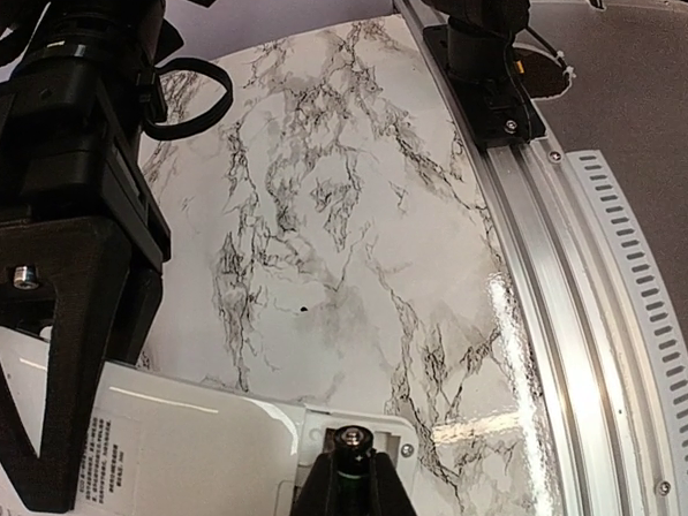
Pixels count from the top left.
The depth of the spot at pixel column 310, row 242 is 305 mm.
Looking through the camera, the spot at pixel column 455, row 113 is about 340 mm away.
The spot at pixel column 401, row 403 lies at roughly 238 mm from the camera.
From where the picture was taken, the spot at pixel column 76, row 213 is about 76 mm away.
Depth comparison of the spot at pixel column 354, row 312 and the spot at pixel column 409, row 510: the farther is the spot at pixel column 354, row 312.
